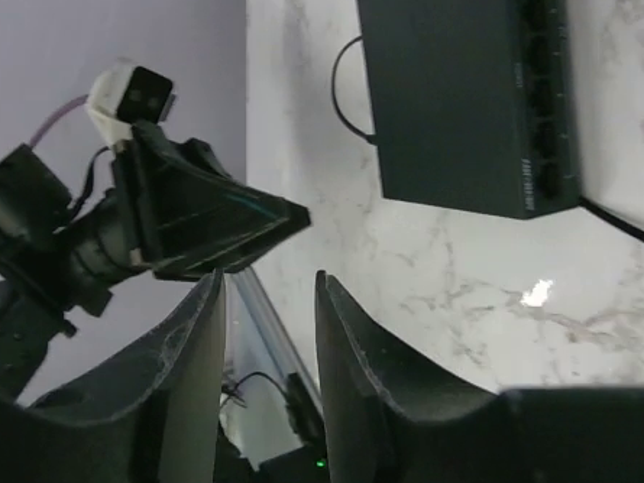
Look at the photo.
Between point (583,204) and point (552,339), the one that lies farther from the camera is point (552,339).
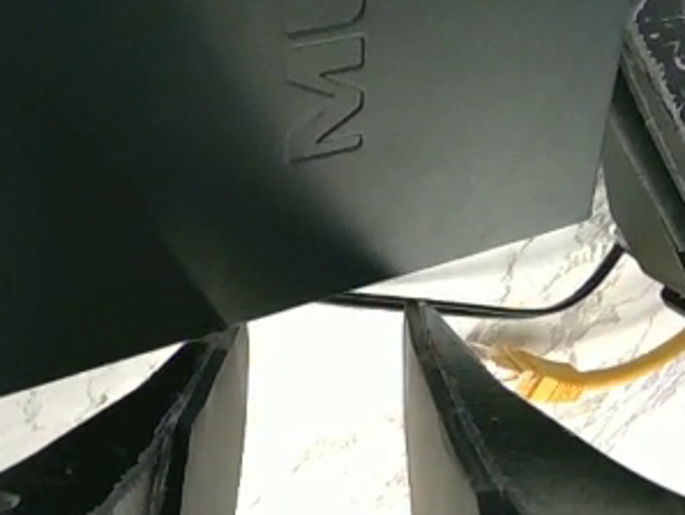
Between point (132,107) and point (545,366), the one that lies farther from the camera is point (545,366).
